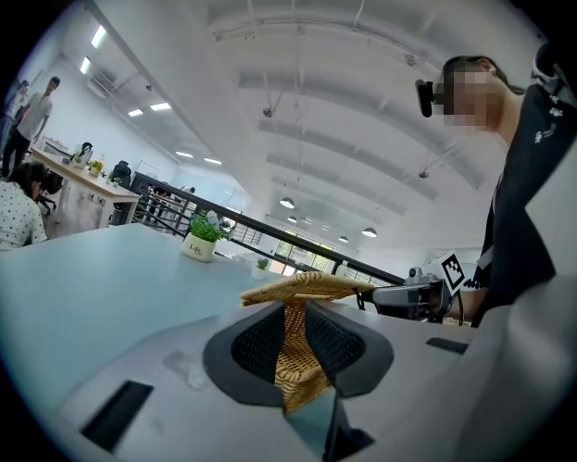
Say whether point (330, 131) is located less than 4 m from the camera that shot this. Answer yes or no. yes
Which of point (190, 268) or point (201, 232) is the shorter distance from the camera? Point (190, 268) sits closer.
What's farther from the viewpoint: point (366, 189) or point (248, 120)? Point (366, 189) is farther.
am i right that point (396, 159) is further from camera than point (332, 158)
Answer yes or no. no
